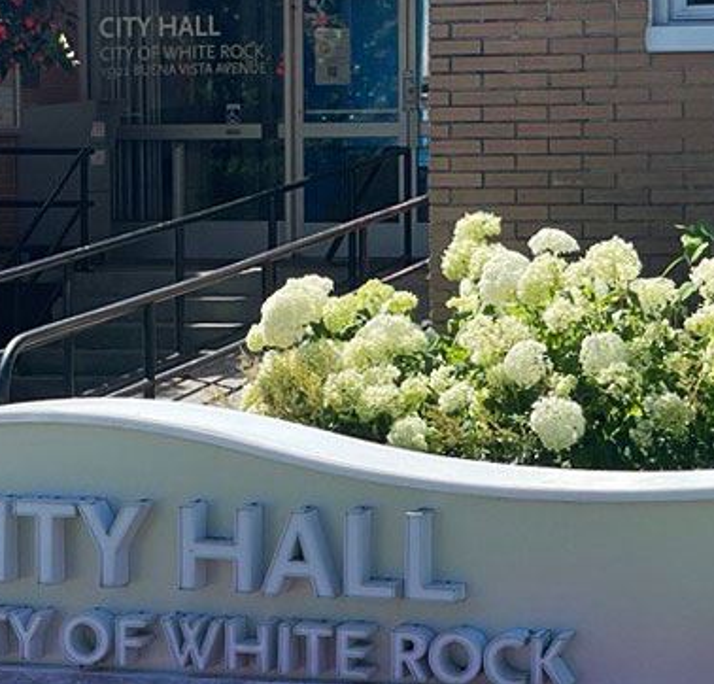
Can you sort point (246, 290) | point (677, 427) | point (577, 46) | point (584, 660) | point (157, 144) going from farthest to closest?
point (157, 144)
point (246, 290)
point (577, 46)
point (677, 427)
point (584, 660)

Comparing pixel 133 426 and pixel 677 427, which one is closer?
pixel 133 426

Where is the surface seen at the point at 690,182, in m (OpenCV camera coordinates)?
(1.68, -0.80, 12.04)

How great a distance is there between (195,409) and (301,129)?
13776mm

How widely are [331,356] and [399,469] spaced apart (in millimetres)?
3269

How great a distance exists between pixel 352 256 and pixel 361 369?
7.06 metres

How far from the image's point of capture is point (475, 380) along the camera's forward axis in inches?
367

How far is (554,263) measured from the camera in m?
9.48

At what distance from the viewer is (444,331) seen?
11.7 m

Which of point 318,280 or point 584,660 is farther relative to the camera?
point 318,280

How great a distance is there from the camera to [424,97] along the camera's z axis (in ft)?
65.0

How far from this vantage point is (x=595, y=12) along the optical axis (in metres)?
12.0

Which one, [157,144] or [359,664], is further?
[157,144]

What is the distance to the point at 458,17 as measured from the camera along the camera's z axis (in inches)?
480

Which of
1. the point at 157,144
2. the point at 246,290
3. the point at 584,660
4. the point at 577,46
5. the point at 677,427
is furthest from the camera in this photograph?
the point at 157,144

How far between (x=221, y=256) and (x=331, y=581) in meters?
14.1

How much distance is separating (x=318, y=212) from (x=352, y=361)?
1107 centimetres

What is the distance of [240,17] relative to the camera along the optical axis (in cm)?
2045

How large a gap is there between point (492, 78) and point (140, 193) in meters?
8.64

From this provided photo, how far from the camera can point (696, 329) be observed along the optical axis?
9451mm

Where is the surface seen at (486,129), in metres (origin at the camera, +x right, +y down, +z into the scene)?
(0.66, -1.09, 12.23)

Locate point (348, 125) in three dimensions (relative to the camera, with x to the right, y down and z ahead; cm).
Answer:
(-7, -183, 2016)

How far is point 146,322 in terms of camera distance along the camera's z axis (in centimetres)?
1232
